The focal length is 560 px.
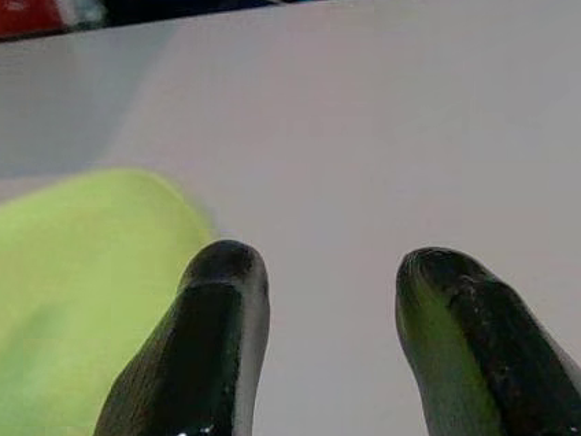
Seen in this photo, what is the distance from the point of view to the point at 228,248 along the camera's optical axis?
9.1 centimetres

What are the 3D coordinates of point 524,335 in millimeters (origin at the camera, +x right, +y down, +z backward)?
(29, 14, -68)

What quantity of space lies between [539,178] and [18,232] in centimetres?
30.4

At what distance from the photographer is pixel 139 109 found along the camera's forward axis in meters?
0.491

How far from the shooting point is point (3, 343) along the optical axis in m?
0.259

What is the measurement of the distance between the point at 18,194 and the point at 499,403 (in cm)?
39.1

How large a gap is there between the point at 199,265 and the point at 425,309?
0.036m

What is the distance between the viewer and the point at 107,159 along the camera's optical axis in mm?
411

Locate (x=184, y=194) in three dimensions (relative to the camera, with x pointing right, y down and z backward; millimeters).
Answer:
(-66, -15, -347)

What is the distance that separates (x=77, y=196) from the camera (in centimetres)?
35.6

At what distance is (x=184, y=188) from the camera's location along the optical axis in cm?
35.3

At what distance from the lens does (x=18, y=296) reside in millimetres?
285

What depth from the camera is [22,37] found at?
79.9 centimetres

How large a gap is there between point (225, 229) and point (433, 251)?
0.223m

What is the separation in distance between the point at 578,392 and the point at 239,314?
0.041 meters

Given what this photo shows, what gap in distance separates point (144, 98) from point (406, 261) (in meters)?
0.457

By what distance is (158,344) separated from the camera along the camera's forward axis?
0.225ft

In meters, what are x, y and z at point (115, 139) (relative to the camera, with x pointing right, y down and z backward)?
(-0.138, -0.062, -0.442)
